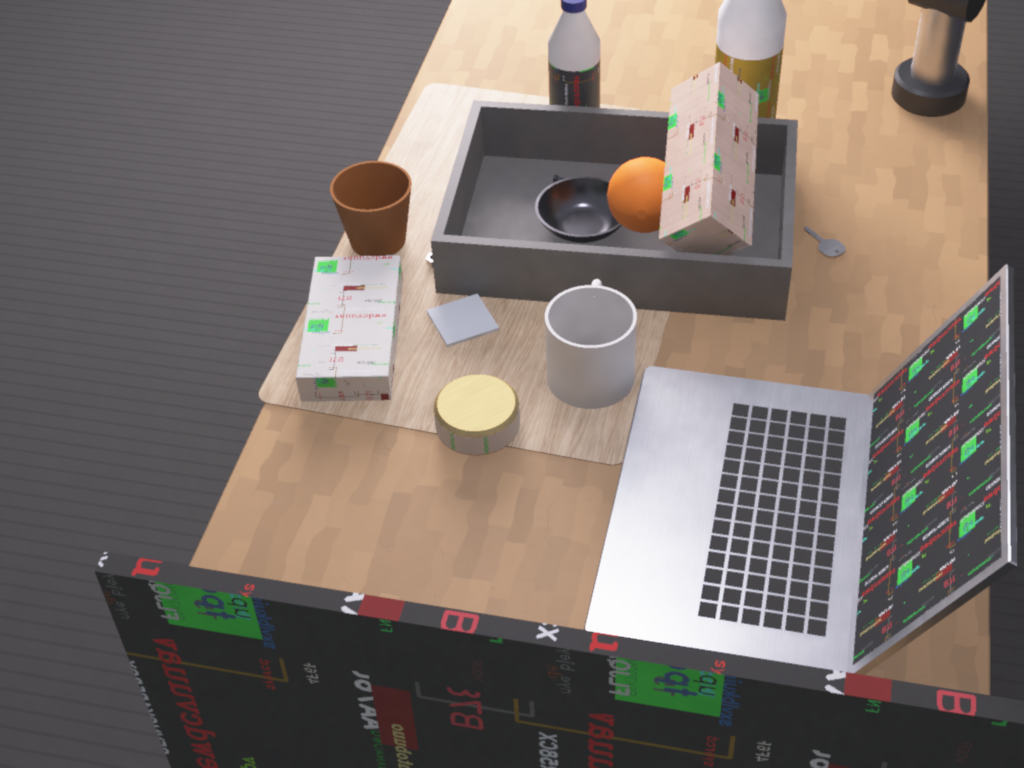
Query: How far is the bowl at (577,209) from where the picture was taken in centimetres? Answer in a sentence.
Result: Its depth is about 171 centimeters.
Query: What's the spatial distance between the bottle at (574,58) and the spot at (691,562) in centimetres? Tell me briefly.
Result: Around 65 centimeters.
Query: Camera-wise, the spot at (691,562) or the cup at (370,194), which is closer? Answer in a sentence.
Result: That would be the spot at (691,562).
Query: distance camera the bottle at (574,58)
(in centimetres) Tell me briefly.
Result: Roughly 170 centimeters.
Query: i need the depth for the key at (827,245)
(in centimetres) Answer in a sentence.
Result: It's 166 centimeters away.
